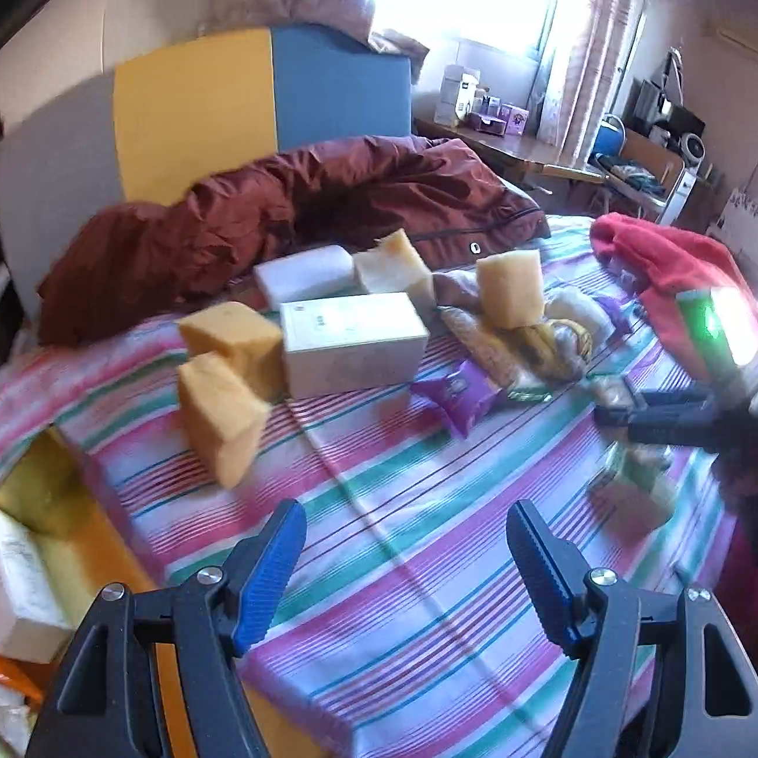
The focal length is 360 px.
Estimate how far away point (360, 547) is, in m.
0.195
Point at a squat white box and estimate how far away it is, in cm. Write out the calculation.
Pixel: (360, 340)
Endpoints: (284, 352), (427, 333)
Size in pixels = sqrt((427 - 284)^2 + (352 - 333)^2) = 144 px
True size ≈ 9.6 cm
Distance = focal length * true size / size in pixels = 360 * 9.6 / 144 = 24.0 cm
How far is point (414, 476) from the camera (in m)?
0.228
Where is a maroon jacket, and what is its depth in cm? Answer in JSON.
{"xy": [139, 262], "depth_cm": 21.8}
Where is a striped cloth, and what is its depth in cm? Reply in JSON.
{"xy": [405, 643], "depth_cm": 16.5}
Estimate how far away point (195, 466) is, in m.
0.211
